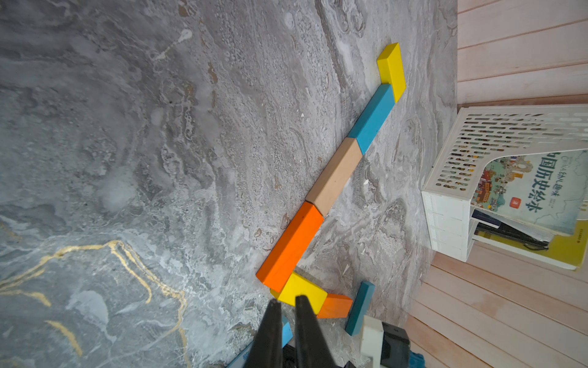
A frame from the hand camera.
> I need the width of the orange body block near (276, 270). A rough figure will do.
3 centimetres
> How far back from the lens is the teal block near (370, 121)? A rough figure will do.
25 centimetres
